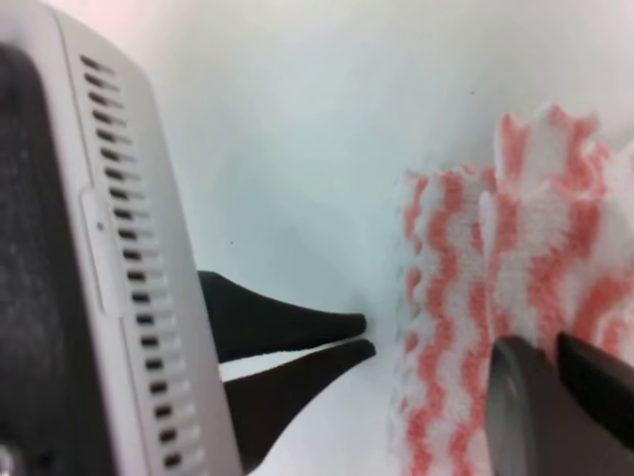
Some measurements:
(1) Between the surface at 546,289 and the surface at 329,165, which is nearer the lens?
Solution: The nearer to the camera, of the surface at 329,165 and the surface at 546,289, is the surface at 546,289.
(2) I need to know if the surface at 230,89 is closer than 100 mm to the camera.
Solution: No.
(3) In this image, is the surface at 467,144 over 500 mm away from the camera?
Solution: No.
(4) Let me know the depth of the surface at 546,332. (Unit: millimetres)
Solution: The surface at 546,332 sits 116 mm from the camera.
(5) What is the true 3D distance from the surface at 160,54 to the surface at 230,89? (Unit: millimetres)
Solution: The straight-line distance between the surface at 160,54 and the surface at 230,89 is 42 mm.
